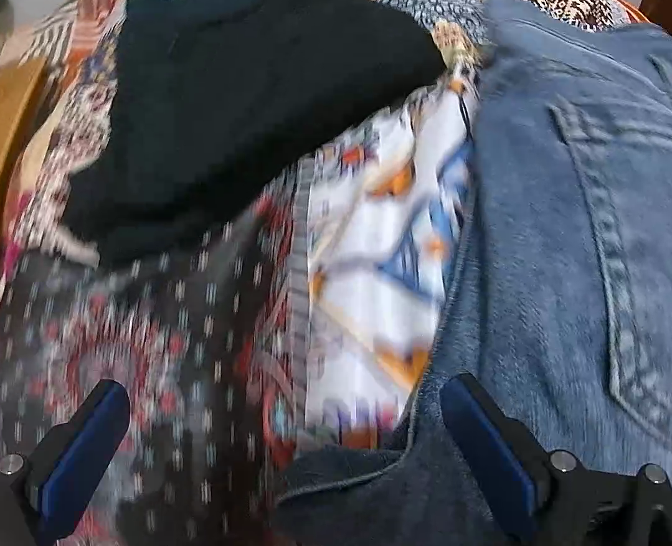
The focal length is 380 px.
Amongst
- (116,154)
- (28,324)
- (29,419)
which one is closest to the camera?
(29,419)

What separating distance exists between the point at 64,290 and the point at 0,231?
20.6cm

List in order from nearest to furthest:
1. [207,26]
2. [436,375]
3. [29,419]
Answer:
[436,375], [29,419], [207,26]

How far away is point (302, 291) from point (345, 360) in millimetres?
41

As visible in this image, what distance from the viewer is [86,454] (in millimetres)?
67

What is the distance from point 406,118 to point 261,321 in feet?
0.41

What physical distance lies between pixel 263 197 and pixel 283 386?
4.47 inches

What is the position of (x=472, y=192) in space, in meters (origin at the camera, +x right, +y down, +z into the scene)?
(0.056, -0.033, 0.147)

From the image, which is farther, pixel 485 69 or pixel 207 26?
pixel 207 26

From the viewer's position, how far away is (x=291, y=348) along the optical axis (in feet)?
0.51

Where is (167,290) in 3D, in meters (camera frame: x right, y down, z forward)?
(-0.098, 0.010, 0.207)

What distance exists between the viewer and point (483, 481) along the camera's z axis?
3.09 inches

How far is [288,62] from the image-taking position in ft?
0.70

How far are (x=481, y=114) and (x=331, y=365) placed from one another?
132 millimetres

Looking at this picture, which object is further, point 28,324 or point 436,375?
point 28,324

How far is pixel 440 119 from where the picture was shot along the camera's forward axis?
169 millimetres

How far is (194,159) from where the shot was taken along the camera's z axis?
0.20 m

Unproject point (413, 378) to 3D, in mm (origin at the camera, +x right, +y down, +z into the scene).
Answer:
(26, 35, 123)

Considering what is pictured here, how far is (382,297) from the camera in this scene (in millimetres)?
140

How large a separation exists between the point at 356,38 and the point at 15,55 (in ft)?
2.35

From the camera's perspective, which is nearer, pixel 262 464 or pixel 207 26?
pixel 262 464

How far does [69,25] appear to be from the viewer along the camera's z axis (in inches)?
19.38

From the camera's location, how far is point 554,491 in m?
0.06
